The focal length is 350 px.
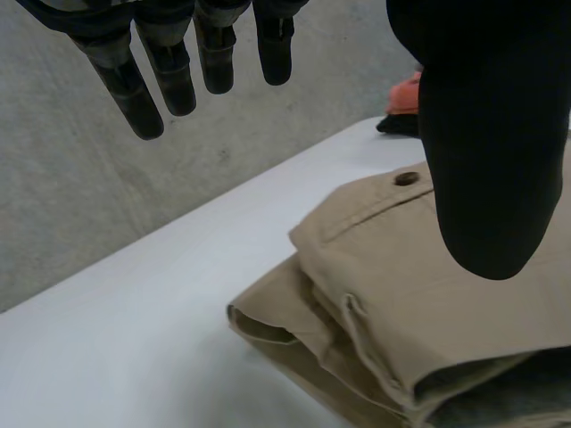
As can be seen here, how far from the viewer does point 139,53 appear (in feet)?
1.890

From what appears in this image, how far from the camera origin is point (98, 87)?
0.554m

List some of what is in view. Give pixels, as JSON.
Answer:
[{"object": "trousers", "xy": [393, 294]}]
